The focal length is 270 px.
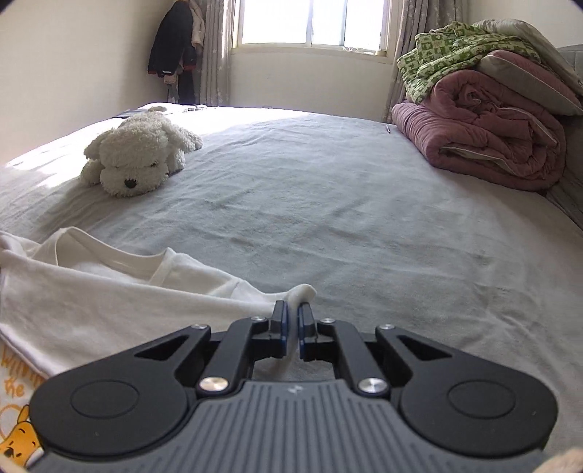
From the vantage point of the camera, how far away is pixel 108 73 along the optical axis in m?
1.47

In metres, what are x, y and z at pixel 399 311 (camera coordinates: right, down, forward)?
(0.091, 0.061, 0.215)

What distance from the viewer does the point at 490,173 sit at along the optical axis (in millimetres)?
587

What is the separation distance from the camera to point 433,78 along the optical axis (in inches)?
23.40

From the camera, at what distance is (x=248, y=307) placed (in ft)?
0.56

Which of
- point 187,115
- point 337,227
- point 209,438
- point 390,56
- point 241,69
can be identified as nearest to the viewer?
point 209,438

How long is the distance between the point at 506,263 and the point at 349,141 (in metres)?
0.58

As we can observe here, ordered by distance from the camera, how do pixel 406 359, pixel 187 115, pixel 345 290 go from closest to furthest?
pixel 406 359
pixel 345 290
pixel 187 115

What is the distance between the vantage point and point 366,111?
6.722ft

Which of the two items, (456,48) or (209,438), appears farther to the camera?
(456,48)

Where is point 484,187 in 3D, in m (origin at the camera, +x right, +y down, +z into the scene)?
(0.471, -0.134, 0.539)

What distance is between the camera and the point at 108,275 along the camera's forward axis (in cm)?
21.4

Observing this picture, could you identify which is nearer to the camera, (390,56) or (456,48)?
(456,48)

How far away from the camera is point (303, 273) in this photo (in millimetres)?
251

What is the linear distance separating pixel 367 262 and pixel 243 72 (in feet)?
8.17

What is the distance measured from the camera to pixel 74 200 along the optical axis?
34.5cm

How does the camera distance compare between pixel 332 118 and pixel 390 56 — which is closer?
pixel 332 118

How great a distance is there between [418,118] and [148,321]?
0.88 metres

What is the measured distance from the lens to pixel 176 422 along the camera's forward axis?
0.138 feet

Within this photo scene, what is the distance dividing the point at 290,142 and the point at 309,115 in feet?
1.98

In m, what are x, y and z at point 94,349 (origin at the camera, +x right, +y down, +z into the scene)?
(-0.133, 0.072, 0.135)

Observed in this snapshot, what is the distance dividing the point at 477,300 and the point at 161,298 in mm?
283

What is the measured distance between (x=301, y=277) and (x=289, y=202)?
158 millimetres
